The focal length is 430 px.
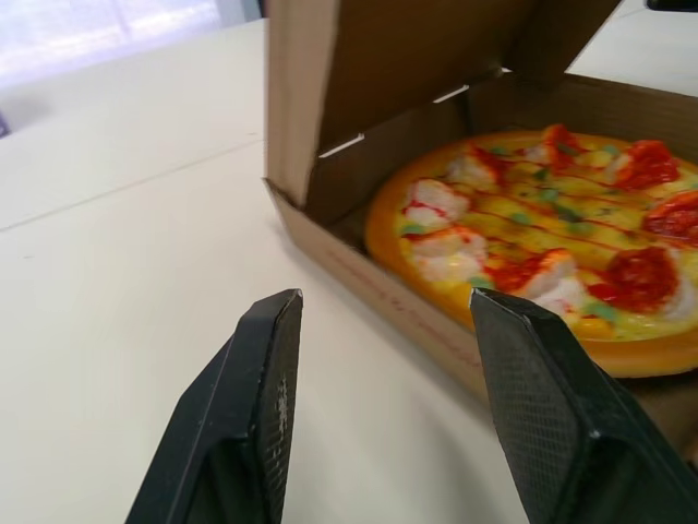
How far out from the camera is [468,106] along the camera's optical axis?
29.0cm

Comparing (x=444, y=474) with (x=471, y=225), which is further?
(x=471, y=225)

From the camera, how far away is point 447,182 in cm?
23.4

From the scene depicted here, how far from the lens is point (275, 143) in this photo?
20.0 centimetres

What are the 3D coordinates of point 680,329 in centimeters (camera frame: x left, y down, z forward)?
(-11.5, 2.3, 14.7)

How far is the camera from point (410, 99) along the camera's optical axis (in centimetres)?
25.4

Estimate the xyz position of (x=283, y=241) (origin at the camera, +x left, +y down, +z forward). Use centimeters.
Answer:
(3.6, -1.1, 24.4)

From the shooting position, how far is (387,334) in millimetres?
190

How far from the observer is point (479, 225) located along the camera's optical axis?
205 mm

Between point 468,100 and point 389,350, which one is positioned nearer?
point 389,350

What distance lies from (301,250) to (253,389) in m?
0.175

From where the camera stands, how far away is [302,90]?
0.166 m

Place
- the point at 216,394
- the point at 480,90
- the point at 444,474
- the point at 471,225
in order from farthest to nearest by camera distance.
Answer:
the point at 480,90 > the point at 471,225 > the point at 444,474 > the point at 216,394

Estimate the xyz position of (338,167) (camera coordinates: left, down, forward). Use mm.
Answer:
(5, -53, 242)

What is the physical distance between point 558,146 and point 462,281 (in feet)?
0.402

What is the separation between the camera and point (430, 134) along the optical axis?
0.921 ft

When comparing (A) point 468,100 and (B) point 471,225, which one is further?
(A) point 468,100

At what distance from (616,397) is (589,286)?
4.58 inches

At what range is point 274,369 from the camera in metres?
0.070

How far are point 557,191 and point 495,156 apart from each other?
0.043 m

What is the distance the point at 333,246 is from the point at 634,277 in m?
0.120

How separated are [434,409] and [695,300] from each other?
3.95 inches

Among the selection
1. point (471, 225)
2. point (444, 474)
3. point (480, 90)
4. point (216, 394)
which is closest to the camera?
point (216, 394)
